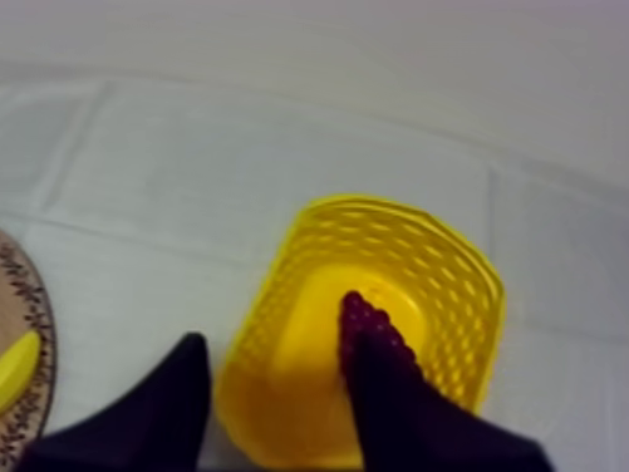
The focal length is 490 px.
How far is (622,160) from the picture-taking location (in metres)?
0.503

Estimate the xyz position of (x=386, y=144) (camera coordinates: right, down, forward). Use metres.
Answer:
(0.077, -0.097, 0.514)

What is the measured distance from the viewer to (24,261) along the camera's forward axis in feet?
1.287

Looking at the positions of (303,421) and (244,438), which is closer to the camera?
(244,438)

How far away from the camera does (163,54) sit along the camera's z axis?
49.3 centimetres

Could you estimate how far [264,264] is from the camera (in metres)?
0.442

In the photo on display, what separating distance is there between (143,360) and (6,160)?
0.882 ft

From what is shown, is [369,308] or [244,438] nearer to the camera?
[244,438]

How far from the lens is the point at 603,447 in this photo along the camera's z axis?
0.407 meters

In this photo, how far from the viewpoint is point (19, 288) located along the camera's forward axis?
38.4 cm

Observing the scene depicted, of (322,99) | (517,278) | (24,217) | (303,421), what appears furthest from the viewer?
(322,99)

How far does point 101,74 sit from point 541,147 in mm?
514

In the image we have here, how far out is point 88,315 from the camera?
1.300 ft

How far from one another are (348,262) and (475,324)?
0.418 feet

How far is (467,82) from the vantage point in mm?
468

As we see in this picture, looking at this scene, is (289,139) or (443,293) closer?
(443,293)

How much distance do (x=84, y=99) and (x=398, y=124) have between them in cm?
35.2

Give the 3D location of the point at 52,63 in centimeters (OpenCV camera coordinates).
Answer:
(-31.4, -20.9, 50.0)

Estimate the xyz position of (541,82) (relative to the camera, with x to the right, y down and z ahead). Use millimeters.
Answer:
(235, -158, 447)

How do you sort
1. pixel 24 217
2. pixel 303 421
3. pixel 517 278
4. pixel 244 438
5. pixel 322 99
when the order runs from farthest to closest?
1. pixel 322 99
2. pixel 517 278
3. pixel 24 217
4. pixel 303 421
5. pixel 244 438

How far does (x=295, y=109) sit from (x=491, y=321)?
302 mm

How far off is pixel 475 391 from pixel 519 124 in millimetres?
312

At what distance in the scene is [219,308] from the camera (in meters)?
0.418
